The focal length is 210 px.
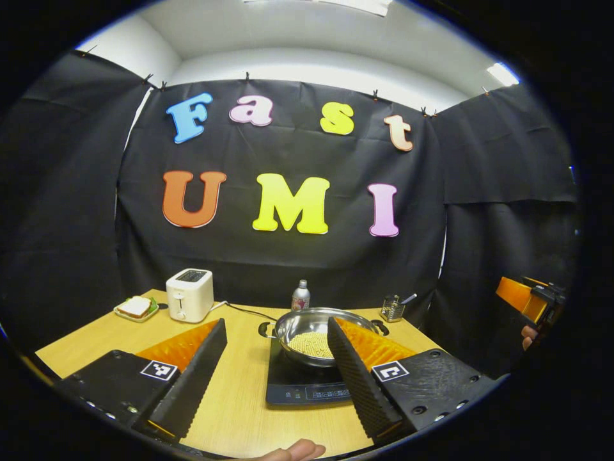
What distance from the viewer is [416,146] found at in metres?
0.995

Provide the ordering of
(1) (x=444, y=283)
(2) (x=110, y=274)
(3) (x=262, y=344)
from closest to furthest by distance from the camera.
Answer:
(3) (x=262, y=344)
(2) (x=110, y=274)
(1) (x=444, y=283)

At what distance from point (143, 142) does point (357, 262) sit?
1.327 meters

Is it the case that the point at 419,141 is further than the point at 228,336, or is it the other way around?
the point at 419,141

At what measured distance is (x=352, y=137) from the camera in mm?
992

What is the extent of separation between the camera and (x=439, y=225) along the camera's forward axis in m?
0.943

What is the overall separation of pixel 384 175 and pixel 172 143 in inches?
43.66

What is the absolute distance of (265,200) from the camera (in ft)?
2.934

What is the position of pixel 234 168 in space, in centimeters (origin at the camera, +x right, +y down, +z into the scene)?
(-32.9, -33.2, 86.5)

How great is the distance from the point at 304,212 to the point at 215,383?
0.811 m

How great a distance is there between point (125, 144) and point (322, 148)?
1.073 meters

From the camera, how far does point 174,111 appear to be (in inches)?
30.61

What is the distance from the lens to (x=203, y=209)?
0.825 m

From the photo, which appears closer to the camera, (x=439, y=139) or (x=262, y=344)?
(x=262, y=344)

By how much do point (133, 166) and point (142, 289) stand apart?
0.718 meters

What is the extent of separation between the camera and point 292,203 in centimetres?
91.9

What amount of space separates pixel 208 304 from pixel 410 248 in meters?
0.963

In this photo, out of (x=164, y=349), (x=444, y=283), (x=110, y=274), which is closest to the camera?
(x=164, y=349)

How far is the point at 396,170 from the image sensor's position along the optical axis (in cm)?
99.6

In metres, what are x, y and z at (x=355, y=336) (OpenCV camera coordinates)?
(0.033, 0.076, 0.113)

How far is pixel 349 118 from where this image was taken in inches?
39.18

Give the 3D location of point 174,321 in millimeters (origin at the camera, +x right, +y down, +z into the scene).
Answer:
(-422, 338, 503)

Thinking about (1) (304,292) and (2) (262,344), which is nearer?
(2) (262,344)
